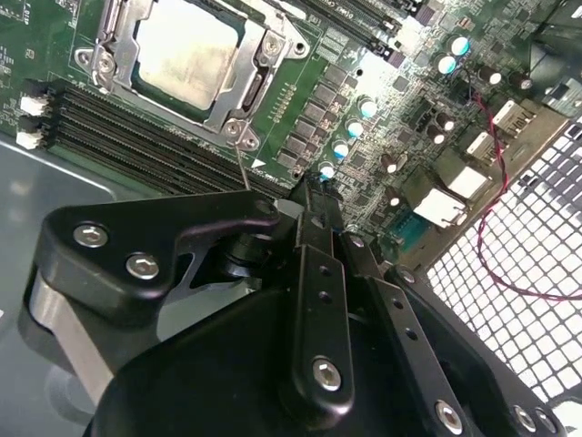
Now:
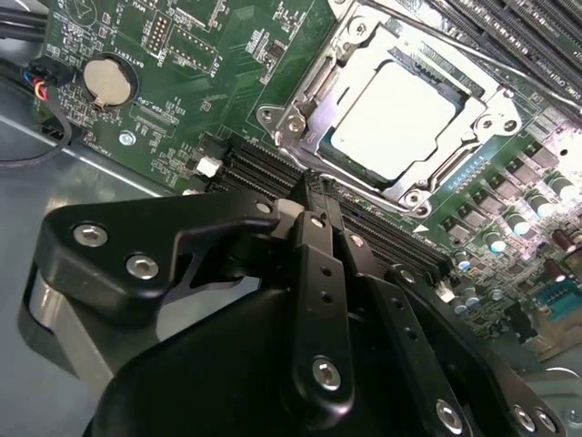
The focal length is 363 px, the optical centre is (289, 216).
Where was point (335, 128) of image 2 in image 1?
[139, 62]
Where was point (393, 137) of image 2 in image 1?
[192, 66]
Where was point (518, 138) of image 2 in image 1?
[313, 62]
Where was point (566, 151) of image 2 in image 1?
[361, 71]
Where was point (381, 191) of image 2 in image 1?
[202, 124]
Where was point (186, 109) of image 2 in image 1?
[14, 58]
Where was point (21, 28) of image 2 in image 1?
out of view
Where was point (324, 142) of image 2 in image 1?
[134, 77]
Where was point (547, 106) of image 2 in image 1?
[327, 27]
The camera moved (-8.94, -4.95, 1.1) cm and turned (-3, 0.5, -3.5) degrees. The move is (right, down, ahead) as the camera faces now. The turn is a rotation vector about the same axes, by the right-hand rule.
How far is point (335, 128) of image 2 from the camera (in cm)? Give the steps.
Match in image 1: (139, 62)
Lens distortion: small
With the camera's turn undone = (139, 62) rotated by (3, -0.5, 3.5) degrees = (142, 29)
Disparity in x = 142 - 335 = -193 px
Pixels from centre = 142 - 289 = -147 px
Depth = (focal length * move right - pixels from centre * move ahead) / disparity = (363 * (-8.94) - (-147) * 1.1) / (-193) = (-3245.22 - (-161.7)) / (-193) = -3083.52 / (-193) = 16.0 cm
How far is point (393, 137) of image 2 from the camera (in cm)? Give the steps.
Match in image 1: (192, 66)
Lens distortion: small
With the camera's turn undone = (192, 66) rotated by (3, -0.5, 3.5) degrees = (196, 37)
Disparity in x = 196 - 393 = -197 px
Pixels from centre = 196 - 289 = -93 px
Depth = (focal length * move right - pixels from centre * move ahead) / disparity = (363 * (-8.94) - (-93) * 1.1) / (-197) = (-3245.22 - (-102.3)) / (-197) = -3142.92 / (-197) = 16.0 cm
